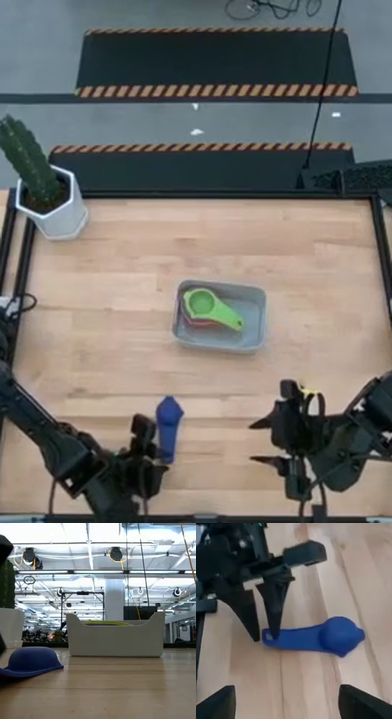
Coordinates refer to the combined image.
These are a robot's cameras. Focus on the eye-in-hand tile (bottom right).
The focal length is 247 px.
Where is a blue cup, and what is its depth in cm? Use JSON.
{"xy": [317, 637], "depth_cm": 32.8}
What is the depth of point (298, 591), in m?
0.38
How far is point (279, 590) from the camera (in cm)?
29.5
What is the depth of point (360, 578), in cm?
38.1
